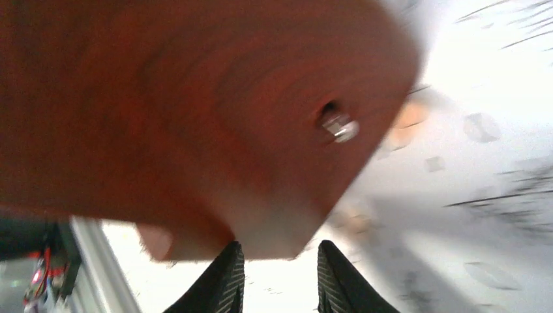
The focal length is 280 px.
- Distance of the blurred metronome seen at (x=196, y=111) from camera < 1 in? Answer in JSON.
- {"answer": false}
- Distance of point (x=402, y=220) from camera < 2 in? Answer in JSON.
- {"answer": false}
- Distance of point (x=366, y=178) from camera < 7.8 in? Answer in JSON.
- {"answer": true}
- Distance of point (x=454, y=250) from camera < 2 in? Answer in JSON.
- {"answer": false}
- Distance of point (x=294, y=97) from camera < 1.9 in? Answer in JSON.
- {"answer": false}
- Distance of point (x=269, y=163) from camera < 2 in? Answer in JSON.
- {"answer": false}
